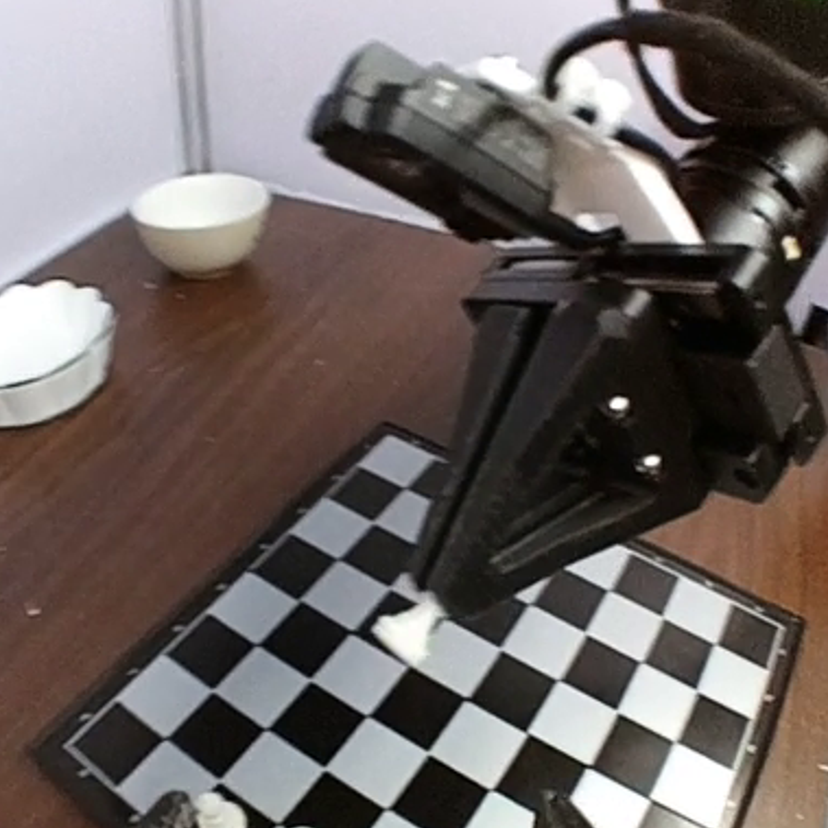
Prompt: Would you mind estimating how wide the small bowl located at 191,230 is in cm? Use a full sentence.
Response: From the image, the width of the small bowl located at 191,230 is estimated at 10.4cm.

